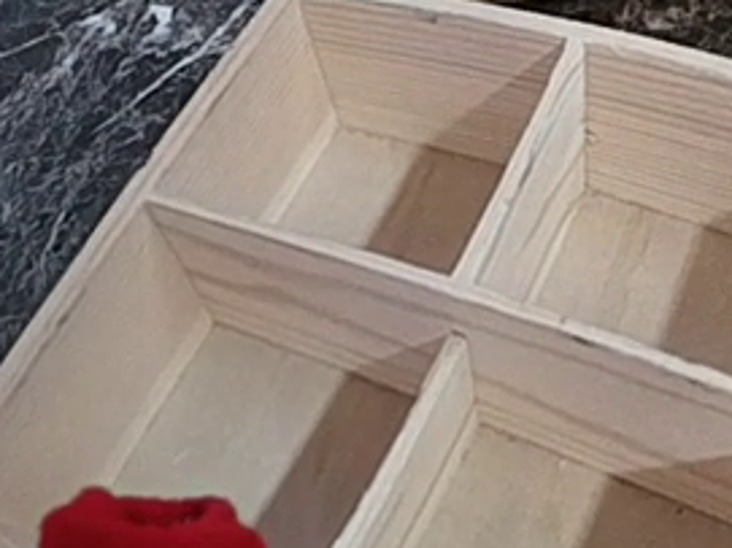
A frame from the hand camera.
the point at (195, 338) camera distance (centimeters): 23
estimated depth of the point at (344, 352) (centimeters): 22
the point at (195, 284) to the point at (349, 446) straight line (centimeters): 5
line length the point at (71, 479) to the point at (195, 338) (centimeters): 5
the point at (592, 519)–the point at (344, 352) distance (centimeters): 7
